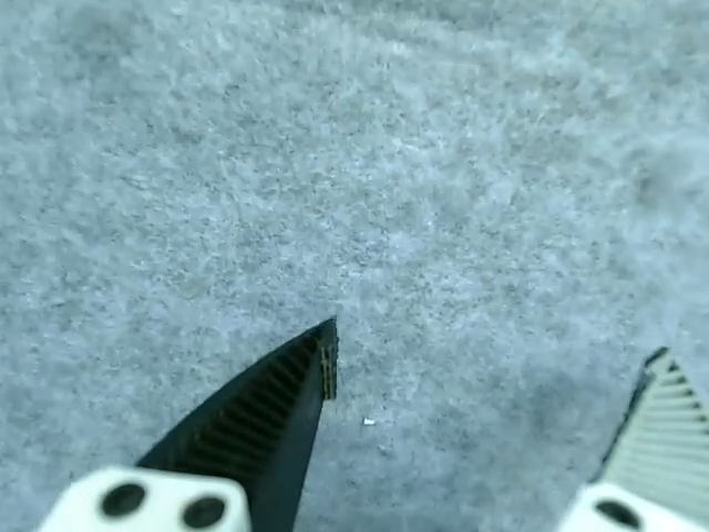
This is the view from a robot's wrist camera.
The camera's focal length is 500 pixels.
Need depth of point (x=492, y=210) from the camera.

~5.2 inches

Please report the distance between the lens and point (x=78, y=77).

~5.1 inches

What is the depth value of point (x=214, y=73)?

~5.0 inches

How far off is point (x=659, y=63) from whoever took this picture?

~4.7 inches

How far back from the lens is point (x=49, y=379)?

~6.3 inches

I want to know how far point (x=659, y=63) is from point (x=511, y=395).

~3.7 inches

